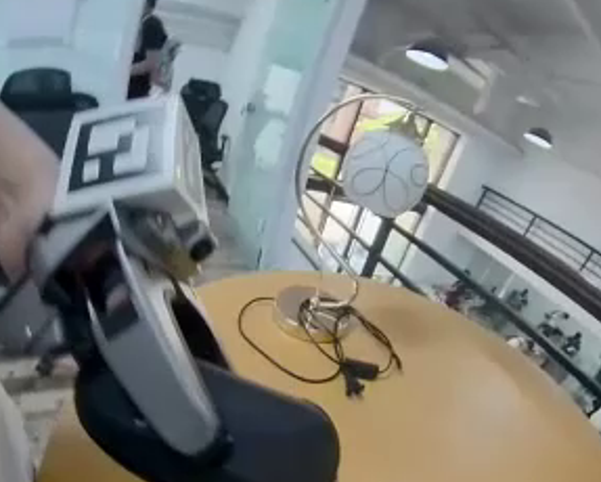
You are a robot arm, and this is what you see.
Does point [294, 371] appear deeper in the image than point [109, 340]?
Yes.
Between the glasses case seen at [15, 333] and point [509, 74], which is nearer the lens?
Not in frame.
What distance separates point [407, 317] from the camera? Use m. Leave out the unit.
0.681
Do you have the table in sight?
Yes.
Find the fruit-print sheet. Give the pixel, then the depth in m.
Not visible.
